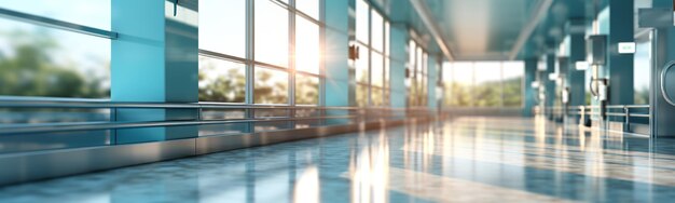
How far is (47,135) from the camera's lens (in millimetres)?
6383

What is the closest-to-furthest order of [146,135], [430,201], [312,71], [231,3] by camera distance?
1. [430,201]
2. [146,135]
3. [231,3]
4. [312,71]

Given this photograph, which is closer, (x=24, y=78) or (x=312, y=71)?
(x=24, y=78)

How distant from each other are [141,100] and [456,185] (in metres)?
4.56

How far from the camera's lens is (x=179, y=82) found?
25.9ft

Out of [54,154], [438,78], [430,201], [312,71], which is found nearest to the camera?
[430,201]

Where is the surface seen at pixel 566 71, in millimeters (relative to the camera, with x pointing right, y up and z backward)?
(10633, 1376, -26250)

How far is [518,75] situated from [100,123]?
45.5m

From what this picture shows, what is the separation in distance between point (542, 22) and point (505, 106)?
25074 mm

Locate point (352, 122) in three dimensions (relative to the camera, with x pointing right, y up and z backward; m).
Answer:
(0.45, -0.65, -17.58)

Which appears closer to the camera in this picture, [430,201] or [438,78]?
[430,201]

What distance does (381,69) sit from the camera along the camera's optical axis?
78.8ft

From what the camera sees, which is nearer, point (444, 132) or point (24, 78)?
point (24, 78)

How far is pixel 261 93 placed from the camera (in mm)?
15953

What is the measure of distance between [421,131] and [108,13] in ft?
37.7

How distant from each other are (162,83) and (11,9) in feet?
7.05

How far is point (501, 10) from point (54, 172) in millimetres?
19698

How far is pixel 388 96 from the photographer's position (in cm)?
2617

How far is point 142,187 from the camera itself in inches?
188

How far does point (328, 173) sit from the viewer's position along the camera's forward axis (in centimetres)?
581

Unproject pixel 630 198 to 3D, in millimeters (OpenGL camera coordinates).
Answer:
(2185, -720, -4223)

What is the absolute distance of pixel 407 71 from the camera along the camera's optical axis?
26359 mm

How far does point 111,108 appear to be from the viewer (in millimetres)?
6492
